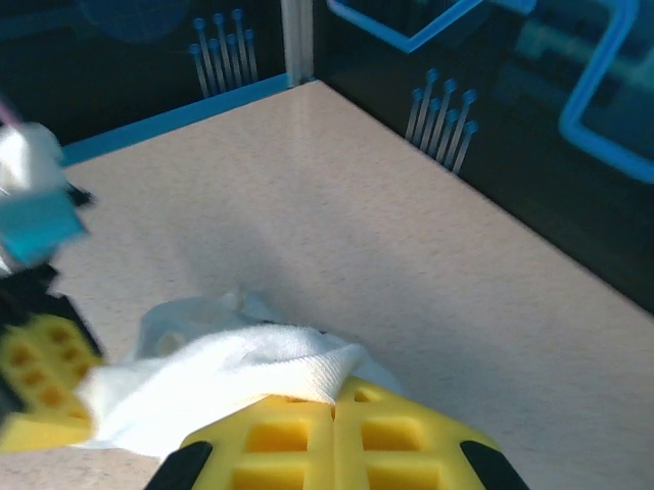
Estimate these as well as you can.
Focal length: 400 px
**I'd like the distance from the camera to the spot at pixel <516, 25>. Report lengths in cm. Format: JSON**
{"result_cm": 46.1}

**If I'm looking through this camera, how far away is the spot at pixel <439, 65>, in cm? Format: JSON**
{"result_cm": 57.4}

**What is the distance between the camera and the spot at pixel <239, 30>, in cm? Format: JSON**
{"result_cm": 74.0}

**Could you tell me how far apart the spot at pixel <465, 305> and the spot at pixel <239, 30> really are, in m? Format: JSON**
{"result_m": 0.635}

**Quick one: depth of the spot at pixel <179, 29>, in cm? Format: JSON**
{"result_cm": 67.7}

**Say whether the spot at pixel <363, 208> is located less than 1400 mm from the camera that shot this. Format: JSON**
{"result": true}

